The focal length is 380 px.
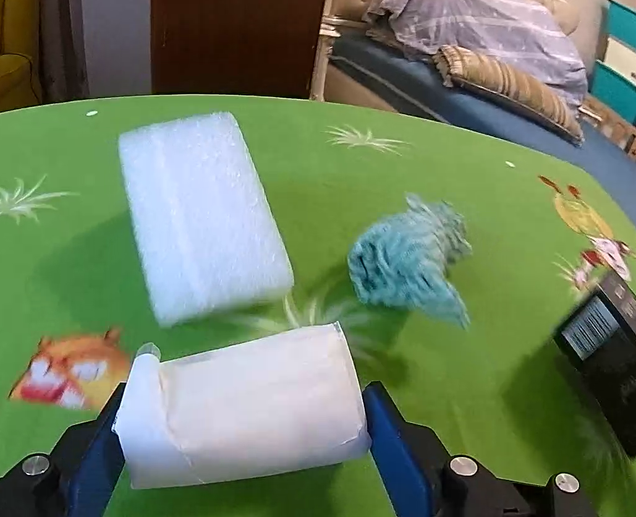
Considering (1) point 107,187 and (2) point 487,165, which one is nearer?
(1) point 107,187

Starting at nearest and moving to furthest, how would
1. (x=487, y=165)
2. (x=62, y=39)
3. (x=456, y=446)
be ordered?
1. (x=456, y=446)
2. (x=487, y=165)
3. (x=62, y=39)

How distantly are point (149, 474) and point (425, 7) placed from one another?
1640mm

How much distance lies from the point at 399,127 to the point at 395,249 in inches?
9.06

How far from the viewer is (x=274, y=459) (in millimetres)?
86

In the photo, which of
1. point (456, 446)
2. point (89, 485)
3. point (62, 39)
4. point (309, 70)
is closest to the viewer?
point (89, 485)

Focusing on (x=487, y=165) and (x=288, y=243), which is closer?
(x=288, y=243)

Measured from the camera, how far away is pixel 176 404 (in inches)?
3.31

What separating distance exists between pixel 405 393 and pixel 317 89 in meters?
1.581

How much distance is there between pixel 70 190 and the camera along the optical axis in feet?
0.637

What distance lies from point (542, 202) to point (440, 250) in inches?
8.93

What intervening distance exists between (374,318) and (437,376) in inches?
1.50

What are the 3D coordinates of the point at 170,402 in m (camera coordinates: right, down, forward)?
(-0.036, 0.035, 0.084)

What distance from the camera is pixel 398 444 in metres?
0.084

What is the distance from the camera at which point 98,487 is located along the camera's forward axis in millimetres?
64

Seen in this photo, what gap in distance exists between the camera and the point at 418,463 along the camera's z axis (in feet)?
0.249

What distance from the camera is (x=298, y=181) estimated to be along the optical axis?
235 mm

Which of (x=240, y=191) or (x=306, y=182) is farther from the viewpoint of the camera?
(x=306, y=182)

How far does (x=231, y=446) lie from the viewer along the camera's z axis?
0.082 meters

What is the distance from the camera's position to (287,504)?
102 mm

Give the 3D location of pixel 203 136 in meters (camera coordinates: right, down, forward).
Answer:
(-0.045, -0.051, 0.145)

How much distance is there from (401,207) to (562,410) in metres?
0.152

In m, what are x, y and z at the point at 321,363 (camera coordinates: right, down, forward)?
(0.001, 0.029, 0.102)
